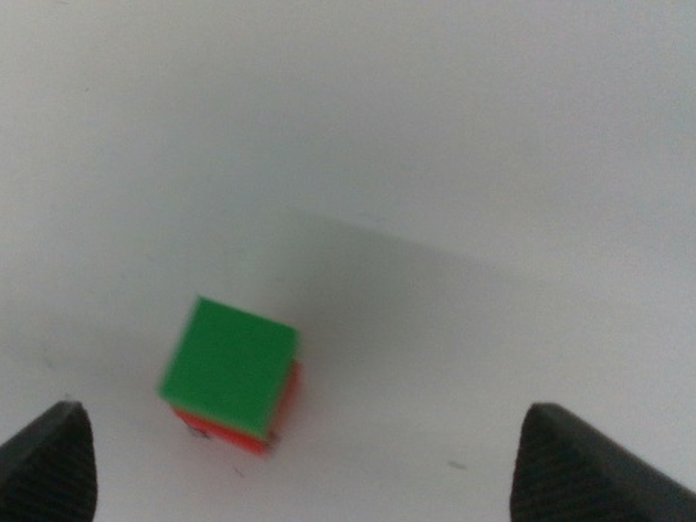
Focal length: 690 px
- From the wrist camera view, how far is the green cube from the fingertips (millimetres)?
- 183 mm
